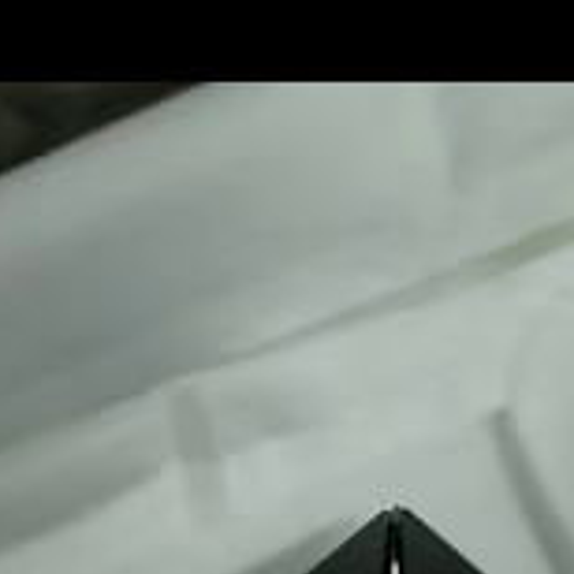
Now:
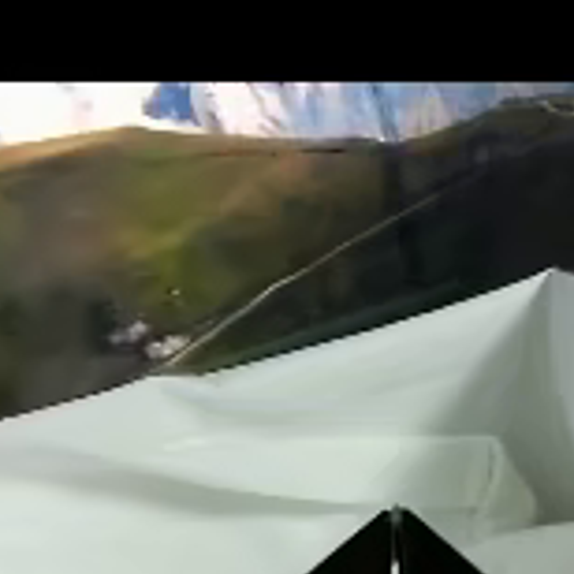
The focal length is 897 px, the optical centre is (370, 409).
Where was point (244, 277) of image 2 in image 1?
out of view
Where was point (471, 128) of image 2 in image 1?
out of view
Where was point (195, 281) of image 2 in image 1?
out of view
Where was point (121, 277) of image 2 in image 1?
out of view
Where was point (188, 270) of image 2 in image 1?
out of view
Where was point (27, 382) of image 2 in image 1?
out of view
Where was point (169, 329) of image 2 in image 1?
out of view
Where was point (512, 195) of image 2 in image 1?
out of view
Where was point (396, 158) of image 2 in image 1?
out of view
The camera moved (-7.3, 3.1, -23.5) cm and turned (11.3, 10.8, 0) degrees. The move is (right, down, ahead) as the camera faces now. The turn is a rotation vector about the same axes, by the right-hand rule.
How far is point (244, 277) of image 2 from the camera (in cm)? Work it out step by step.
In image 1: out of view, so can't triangulate
Depth by eye ≈ 37.7 cm
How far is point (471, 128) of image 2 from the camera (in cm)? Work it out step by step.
In image 1: out of view, so can't triangulate
Depth by eye ≈ 45.4 cm
